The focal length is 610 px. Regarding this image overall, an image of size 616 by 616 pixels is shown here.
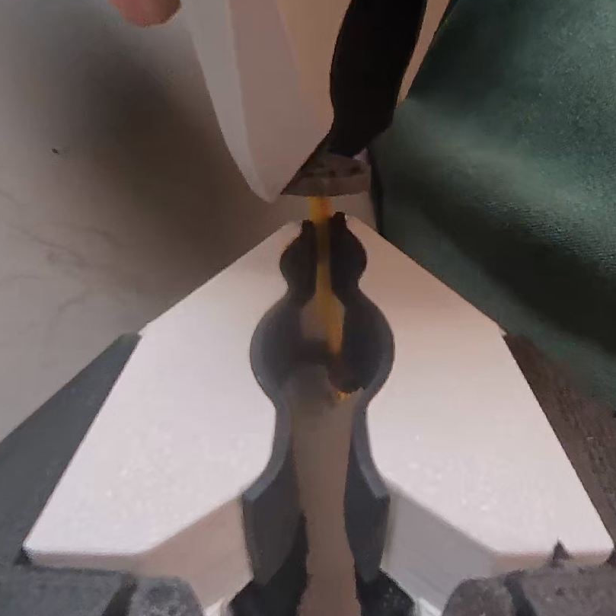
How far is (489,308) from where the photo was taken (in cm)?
22.7

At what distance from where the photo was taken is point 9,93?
0.135m

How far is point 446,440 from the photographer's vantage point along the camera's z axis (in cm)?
7.8

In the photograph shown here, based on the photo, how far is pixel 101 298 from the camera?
0.459 ft

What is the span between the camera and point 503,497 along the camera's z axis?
0.233 feet

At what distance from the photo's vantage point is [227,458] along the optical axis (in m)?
0.076

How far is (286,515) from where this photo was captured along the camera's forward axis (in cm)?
8.2

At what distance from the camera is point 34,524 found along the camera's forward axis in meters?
0.069

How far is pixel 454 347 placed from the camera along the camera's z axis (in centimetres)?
9.2
